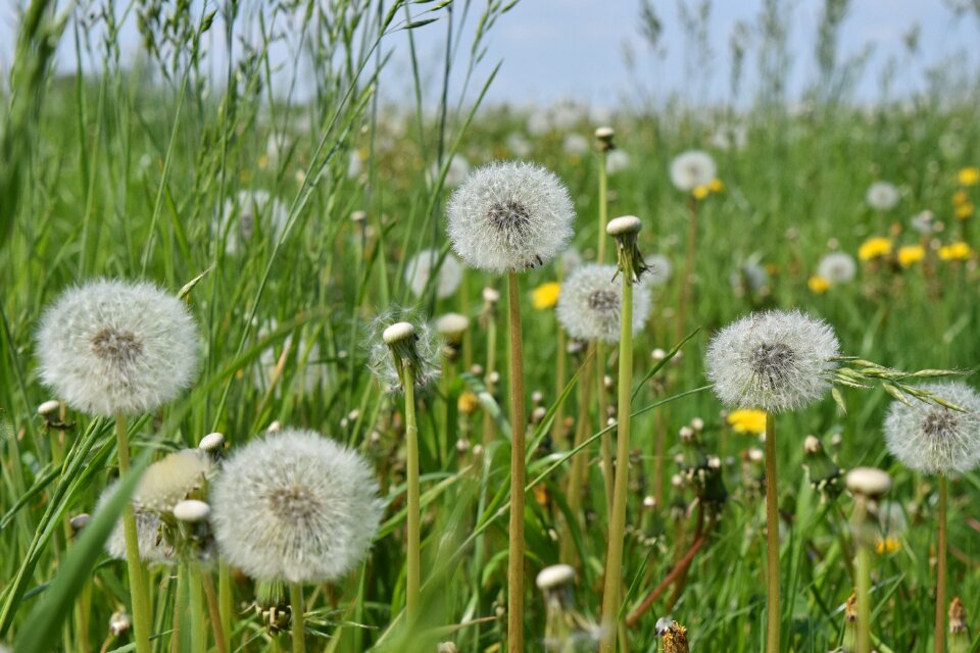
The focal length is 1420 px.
the dandelion seed at (295, 508) width estimate (inches) = 1.8
length estimate for the closed dandelion bud at (821, 468) (inches) = 1.0
depth at the dandelion seed at (295, 508) (inches) = 15.4
